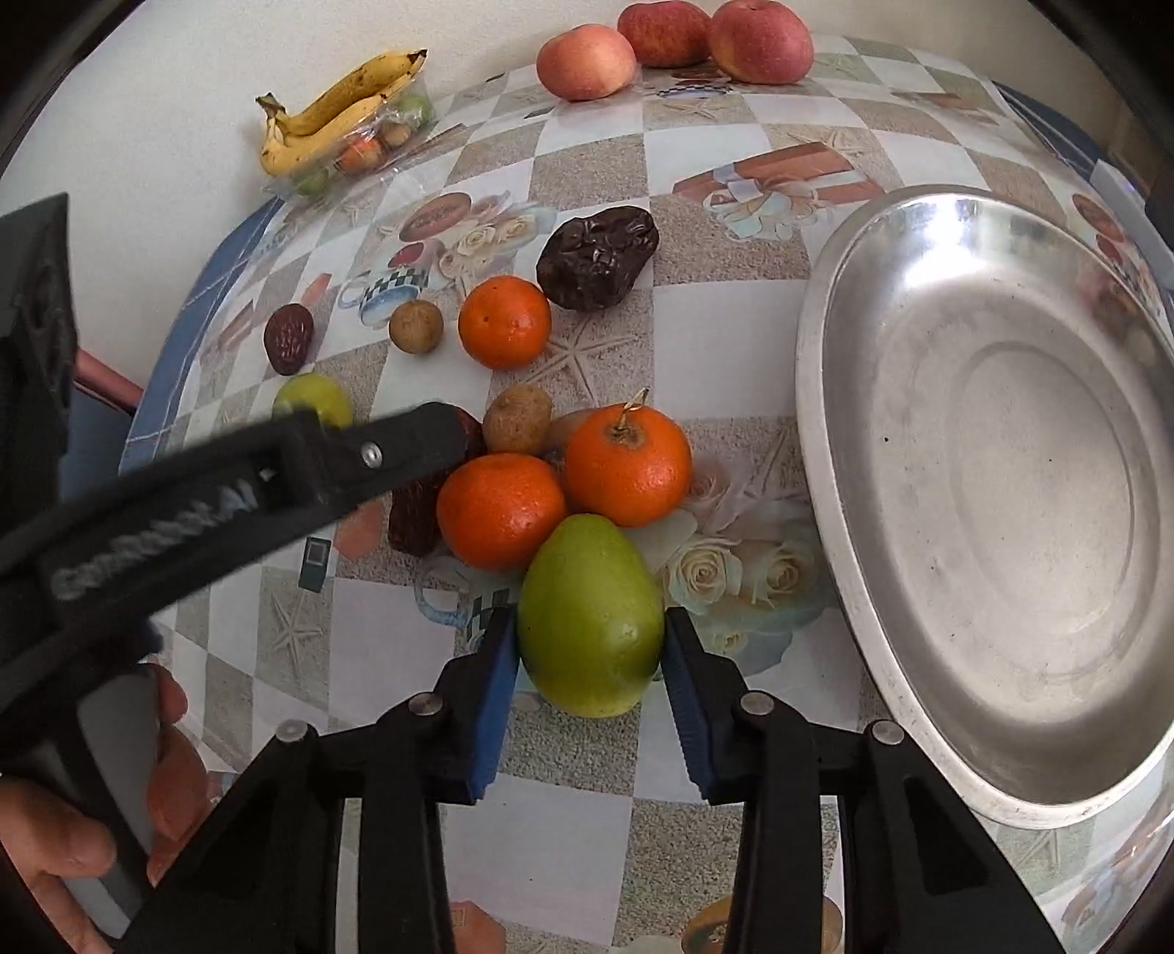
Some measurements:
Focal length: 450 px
Would the plate at (927, 389) get closer to the centre if the camera's view shifted left? -> no
Would the plate at (927, 389) have to move leftward in the picture to reach its centre? -> yes
